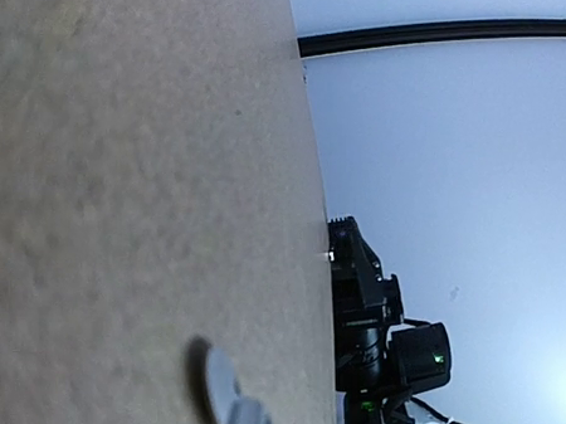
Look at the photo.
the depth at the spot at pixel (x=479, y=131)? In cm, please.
approx. 75.4cm
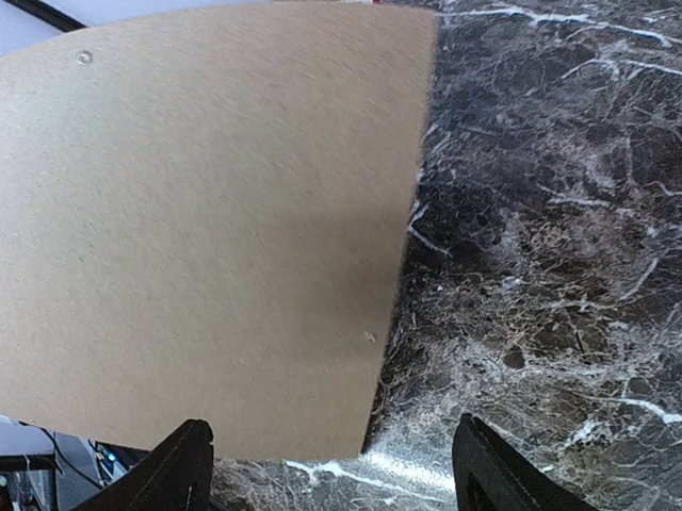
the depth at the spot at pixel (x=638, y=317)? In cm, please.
approx. 18.8cm
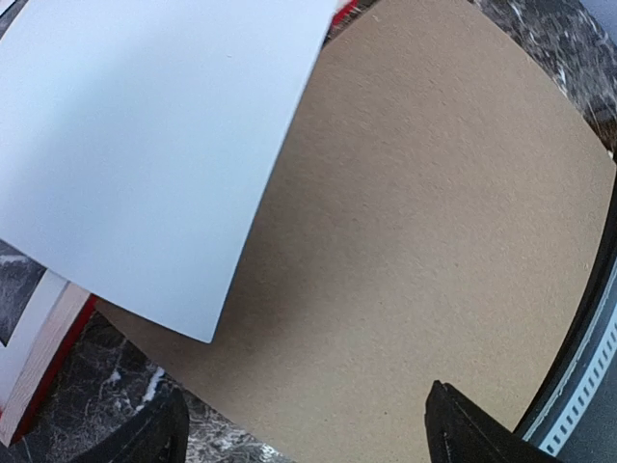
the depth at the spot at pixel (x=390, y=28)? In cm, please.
approx. 22.3cm
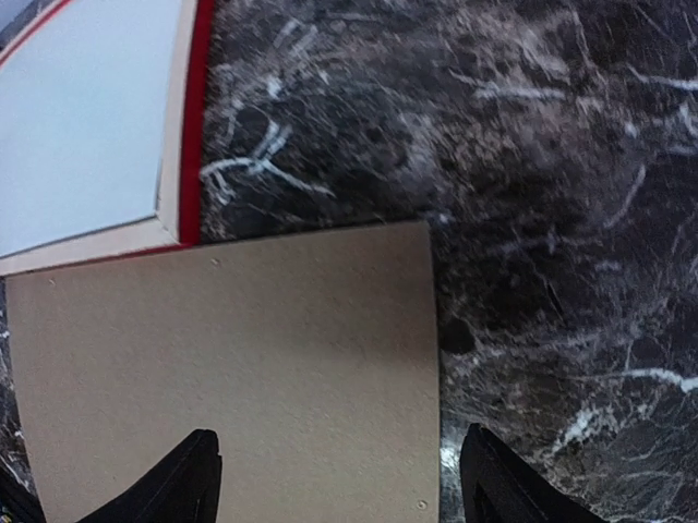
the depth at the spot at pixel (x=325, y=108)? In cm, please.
approx. 18.9cm
